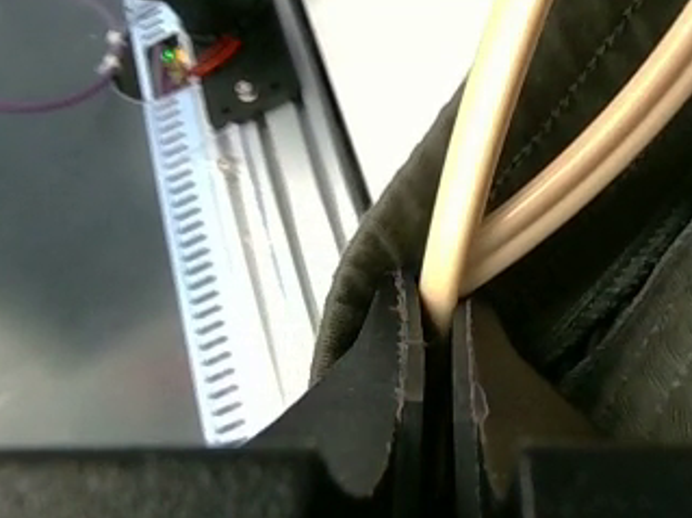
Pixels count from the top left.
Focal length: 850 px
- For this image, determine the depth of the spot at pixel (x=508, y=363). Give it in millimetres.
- 104 mm.
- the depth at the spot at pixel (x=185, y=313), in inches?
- 22.1 in.
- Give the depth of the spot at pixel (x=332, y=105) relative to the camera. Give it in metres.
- 0.593 m.
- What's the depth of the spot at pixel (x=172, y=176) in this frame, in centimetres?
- 60.8 cm.
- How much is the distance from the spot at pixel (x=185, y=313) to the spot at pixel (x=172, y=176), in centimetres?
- 10.5 cm.
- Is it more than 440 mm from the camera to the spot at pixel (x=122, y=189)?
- Yes.
